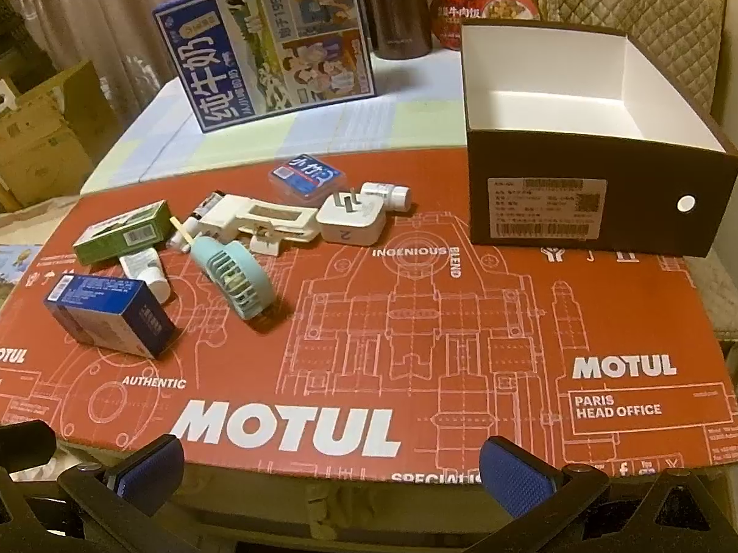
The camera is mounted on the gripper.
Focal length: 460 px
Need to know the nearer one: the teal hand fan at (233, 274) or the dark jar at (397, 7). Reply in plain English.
The teal hand fan is the nearer one.
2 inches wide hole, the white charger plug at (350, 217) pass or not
no
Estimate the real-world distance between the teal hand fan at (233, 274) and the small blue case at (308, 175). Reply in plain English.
Roughly 6.8 inches in a straight line.
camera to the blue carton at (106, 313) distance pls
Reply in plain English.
13.5 inches.
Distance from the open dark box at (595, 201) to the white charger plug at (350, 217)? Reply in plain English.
Best guess: 8.6 inches.
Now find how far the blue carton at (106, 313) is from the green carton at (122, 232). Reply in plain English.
6.4 inches
